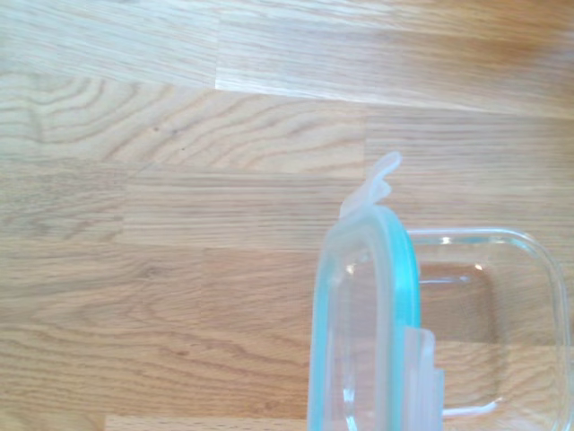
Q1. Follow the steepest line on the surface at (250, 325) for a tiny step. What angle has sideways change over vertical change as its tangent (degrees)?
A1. 90

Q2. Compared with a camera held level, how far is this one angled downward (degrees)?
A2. 81

